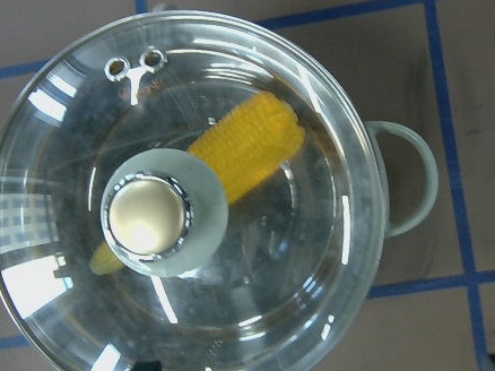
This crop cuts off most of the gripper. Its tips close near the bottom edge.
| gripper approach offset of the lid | 4 inches |
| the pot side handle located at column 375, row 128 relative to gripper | Right: 2 inches, up: 3 inches, forward: 7 inches |
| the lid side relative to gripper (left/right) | Left |
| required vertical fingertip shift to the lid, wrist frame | Up: 1 inch |
